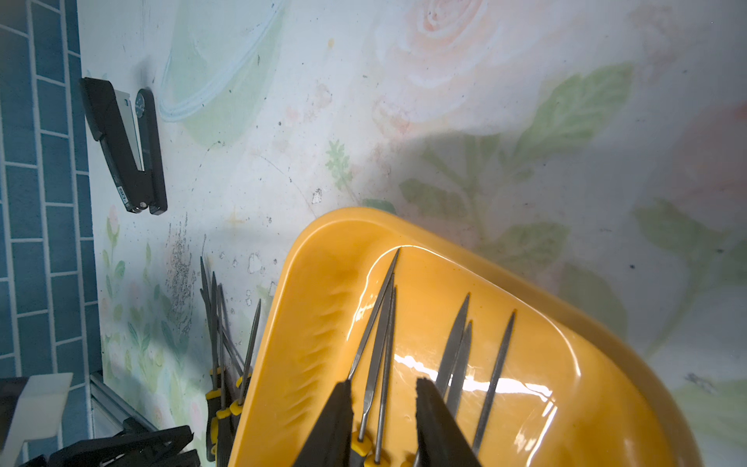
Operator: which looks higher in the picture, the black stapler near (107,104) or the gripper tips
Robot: the black stapler near (107,104)
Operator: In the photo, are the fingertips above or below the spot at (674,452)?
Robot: above
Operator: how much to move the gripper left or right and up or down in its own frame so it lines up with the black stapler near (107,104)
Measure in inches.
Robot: 12 inches to the left, then 3 inches up
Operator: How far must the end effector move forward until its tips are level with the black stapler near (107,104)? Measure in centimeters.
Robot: 28 centimeters
